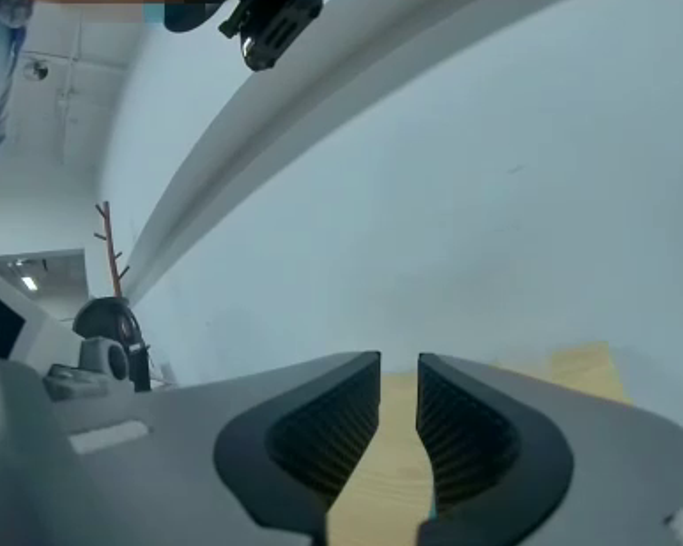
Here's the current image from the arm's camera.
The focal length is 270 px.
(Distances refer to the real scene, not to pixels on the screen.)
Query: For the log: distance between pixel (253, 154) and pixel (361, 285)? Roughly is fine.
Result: ~54 cm
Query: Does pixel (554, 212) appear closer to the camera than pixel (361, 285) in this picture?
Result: yep
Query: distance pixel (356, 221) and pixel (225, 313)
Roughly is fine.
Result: 74 cm
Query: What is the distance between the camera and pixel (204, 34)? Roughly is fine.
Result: Close to 67 cm.
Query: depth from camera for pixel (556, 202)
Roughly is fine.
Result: 33 cm, roughly.
